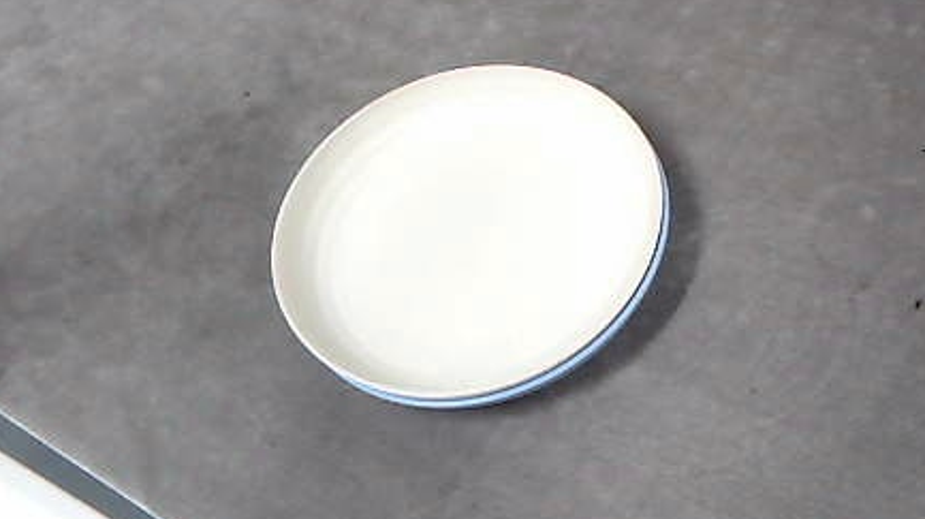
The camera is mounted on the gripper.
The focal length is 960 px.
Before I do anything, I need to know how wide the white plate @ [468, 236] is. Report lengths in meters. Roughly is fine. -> ~0.20 meters
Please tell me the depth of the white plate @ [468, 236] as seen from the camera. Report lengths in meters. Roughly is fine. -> ~0.51 meters
